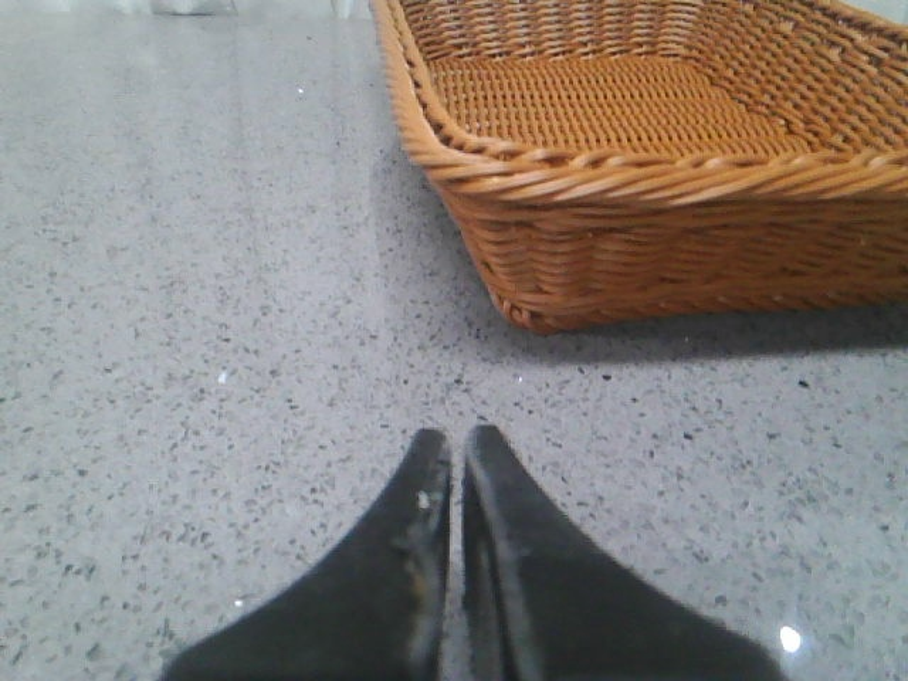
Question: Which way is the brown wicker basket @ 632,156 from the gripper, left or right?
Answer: right

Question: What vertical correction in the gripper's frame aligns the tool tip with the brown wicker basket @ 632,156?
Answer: 1.9 inches up

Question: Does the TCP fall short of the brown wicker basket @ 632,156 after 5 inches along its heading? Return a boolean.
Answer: false

